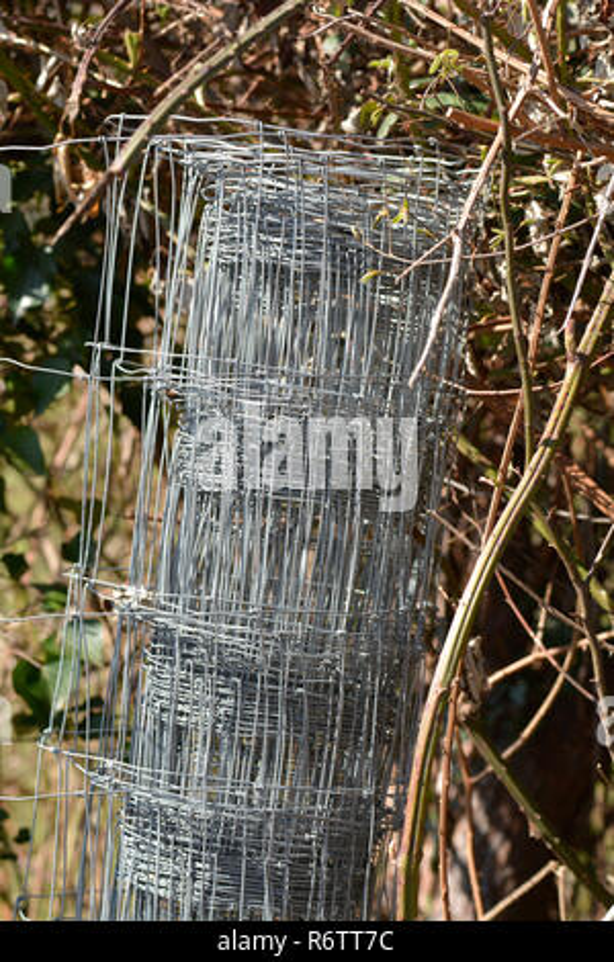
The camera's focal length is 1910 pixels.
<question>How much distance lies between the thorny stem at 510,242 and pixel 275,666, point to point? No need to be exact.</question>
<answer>1 foot</answer>
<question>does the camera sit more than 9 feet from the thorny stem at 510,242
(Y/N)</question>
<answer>N</answer>
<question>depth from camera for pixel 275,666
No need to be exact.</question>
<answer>4 feet</answer>
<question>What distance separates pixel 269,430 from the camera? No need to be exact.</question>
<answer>4 feet</answer>
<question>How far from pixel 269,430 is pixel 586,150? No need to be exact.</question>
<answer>1 foot</answer>
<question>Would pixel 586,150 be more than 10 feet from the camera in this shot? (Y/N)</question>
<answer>N</answer>
